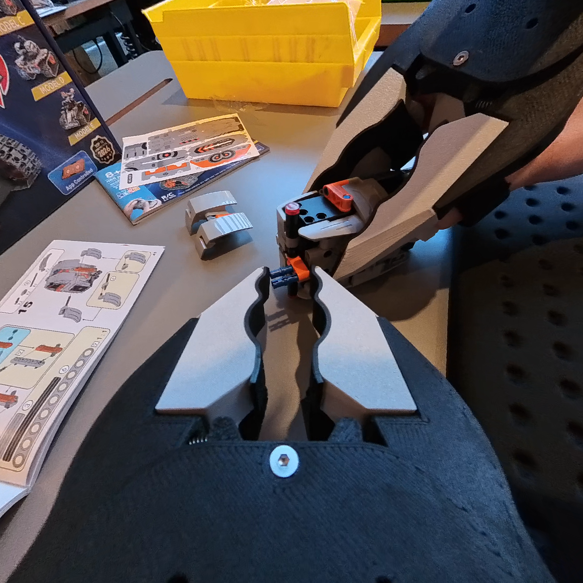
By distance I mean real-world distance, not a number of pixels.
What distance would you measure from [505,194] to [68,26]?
227.9cm

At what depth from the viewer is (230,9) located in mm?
296

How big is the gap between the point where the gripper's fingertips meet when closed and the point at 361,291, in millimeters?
70

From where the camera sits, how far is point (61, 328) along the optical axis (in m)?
0.19

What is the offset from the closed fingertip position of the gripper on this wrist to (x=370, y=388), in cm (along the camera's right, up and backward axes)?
(2.3, -4.2, 8.4)

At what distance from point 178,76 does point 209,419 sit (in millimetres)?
521

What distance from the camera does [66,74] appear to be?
254 mm

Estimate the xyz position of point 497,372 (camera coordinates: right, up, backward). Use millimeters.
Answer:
(114, -45, -136)

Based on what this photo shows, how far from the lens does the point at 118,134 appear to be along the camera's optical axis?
14.50 inches

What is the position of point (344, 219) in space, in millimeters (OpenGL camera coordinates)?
(31, 42, -142)

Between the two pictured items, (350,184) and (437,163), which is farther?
(350,184)

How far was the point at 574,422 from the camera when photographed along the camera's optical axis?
12.0 centimetres

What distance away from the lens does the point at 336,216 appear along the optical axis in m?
0.14

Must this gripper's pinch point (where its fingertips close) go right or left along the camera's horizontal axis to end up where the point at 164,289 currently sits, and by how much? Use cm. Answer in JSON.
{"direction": "left", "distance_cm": 10.8}

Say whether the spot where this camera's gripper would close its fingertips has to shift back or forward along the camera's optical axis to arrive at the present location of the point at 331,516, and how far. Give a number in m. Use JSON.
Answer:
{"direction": "back", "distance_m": 0.110}

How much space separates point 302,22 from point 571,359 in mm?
410

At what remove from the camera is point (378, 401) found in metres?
0.07

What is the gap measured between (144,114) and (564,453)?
588 mm

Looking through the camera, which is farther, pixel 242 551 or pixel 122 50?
pixel 122 50

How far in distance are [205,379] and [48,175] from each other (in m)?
0.34

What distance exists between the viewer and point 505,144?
100mm

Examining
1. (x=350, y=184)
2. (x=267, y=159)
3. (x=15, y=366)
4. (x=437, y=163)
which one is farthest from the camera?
(x=267, y=159)

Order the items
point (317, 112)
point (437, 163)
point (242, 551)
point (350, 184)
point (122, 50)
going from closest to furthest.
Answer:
point (242, 551) → point (437, 163) → point (350, 184) → point (317, 112) → point (122, 50)

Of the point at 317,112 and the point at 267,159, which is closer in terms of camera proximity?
the point at 267,159

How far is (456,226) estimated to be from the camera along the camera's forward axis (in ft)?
0.69

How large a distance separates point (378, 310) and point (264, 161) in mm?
232

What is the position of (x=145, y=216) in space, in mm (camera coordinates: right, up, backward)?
(-155, 79, -260)
